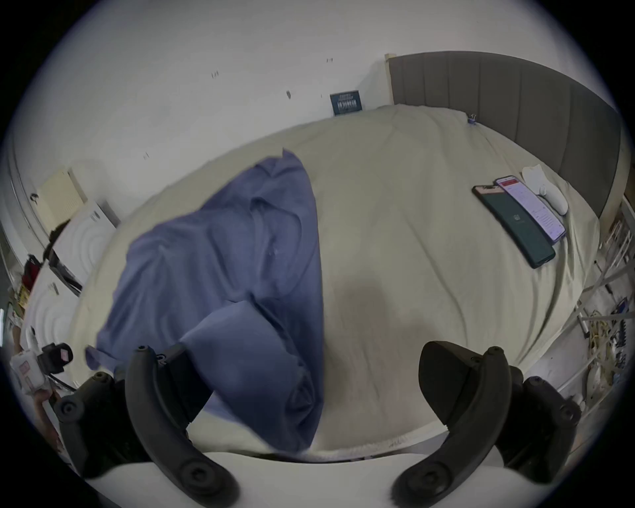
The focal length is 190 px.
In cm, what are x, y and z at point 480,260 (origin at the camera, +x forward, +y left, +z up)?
(15.7, -18.0, -0.7)

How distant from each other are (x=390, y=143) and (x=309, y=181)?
0.250m

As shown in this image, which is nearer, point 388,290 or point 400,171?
point 388,290

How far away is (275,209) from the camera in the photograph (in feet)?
0.896

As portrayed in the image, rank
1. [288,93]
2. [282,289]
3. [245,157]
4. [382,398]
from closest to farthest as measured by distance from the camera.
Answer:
1. [382,398]
2. [282,289]
3. [245,157]
4. [288,93]

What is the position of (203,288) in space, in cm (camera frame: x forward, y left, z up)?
(19.1, 13.3, -4.0)

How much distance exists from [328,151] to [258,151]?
0.335 meters

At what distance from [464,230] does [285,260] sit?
8.82 inches

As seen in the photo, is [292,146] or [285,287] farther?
[292,146]

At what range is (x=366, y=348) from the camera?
144mm

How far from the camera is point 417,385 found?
112mm

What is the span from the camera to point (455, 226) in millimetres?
192

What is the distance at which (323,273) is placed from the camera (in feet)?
0.660

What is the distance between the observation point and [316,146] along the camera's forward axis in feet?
1.533

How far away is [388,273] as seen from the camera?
181mm

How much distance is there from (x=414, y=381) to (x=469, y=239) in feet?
0.553

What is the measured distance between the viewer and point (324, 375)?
13.9 centimetres

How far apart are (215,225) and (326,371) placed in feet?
0.947

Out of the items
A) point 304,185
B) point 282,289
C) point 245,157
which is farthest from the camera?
point 245,157

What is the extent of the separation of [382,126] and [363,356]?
0.609 m

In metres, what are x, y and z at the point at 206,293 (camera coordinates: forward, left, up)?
(0.186, 0.125, -0.045)

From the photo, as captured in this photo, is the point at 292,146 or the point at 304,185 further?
the point at 292,146

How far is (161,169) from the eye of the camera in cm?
86.2
